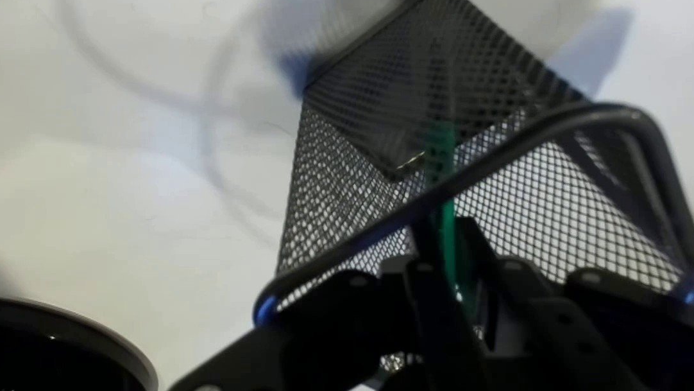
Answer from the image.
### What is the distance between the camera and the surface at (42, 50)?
0.172 m

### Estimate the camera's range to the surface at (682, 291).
0.131 m

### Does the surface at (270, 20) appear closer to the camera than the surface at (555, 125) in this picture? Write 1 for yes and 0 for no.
0

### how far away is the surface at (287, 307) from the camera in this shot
0.109 m

